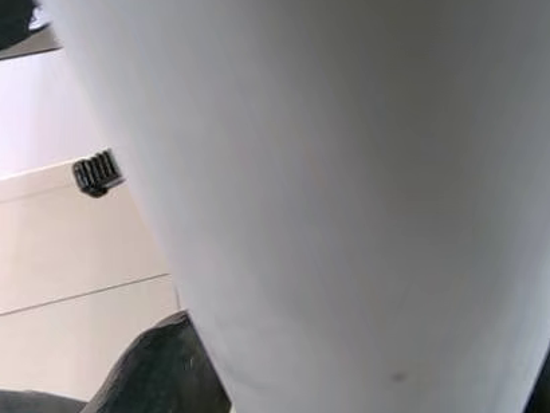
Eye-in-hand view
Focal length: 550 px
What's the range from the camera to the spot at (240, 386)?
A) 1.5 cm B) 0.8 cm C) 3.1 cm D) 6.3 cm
D)
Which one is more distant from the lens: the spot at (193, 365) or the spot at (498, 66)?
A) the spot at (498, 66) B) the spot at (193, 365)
B)
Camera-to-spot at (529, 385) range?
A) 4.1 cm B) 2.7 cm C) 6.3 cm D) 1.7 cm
C)
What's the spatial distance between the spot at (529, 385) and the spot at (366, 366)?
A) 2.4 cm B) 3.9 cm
A)
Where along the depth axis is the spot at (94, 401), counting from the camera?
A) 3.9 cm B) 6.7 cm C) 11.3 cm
B)
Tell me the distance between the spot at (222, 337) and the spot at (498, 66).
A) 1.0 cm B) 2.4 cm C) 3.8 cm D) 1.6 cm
C)
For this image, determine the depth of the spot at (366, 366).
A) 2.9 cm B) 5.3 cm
B)
